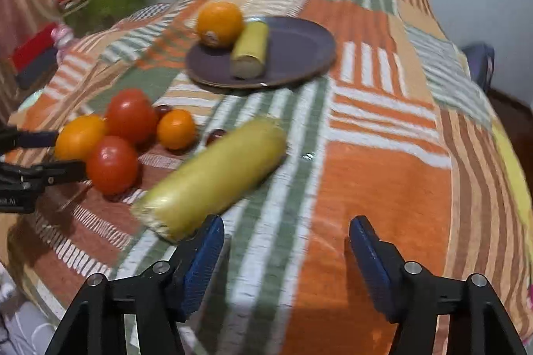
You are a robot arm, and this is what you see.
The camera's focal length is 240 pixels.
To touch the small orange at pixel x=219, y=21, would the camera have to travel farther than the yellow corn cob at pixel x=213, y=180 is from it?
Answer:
yes
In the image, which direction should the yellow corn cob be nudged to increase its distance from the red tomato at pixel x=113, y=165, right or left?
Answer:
right
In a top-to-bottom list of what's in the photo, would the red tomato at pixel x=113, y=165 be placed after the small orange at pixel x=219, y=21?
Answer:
yes
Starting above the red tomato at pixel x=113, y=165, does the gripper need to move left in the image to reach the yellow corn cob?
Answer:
no
